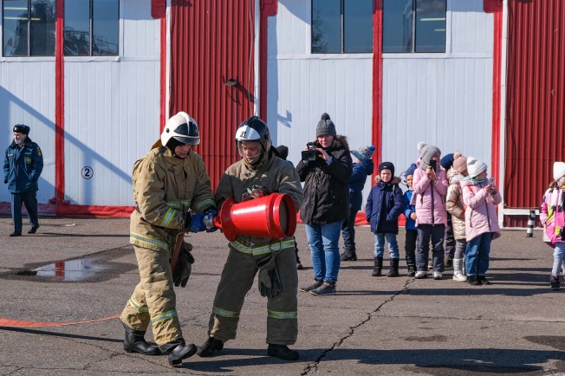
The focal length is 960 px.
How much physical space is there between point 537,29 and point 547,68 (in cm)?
76

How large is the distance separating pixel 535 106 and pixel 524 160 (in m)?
1.02

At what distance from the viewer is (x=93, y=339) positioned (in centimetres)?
770

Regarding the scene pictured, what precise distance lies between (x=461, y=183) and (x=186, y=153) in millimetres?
4938

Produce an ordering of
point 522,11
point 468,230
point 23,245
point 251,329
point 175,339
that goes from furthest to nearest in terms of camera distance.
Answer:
point 522,11
point 23,245
point 468,230
point 251,329
point 175,339

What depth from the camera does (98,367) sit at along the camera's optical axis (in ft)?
22.1

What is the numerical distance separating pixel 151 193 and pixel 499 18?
12635 mm

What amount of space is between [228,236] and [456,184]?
198 inches

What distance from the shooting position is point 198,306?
9.41 metres

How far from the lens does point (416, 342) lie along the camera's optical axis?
7748 millimetres

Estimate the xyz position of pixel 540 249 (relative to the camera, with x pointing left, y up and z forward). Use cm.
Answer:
(-398, -94, 1474)

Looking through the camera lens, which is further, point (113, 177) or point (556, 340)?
point (113, 177)

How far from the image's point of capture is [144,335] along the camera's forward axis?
7.37m

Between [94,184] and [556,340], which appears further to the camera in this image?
[94,184]

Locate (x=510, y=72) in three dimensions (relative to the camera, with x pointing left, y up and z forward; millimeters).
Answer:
(-4257, 2157, 17835)

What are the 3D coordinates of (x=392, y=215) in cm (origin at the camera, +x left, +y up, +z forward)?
(-131, -33, 1138)

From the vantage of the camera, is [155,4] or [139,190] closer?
[139,190]

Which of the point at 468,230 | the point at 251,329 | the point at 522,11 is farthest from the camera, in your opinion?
the point at 522,11

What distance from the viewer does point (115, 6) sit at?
19.5m

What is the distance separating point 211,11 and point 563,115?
7.08m

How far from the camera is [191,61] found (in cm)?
1916

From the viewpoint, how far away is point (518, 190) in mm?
17883

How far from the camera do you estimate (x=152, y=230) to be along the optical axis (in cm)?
693
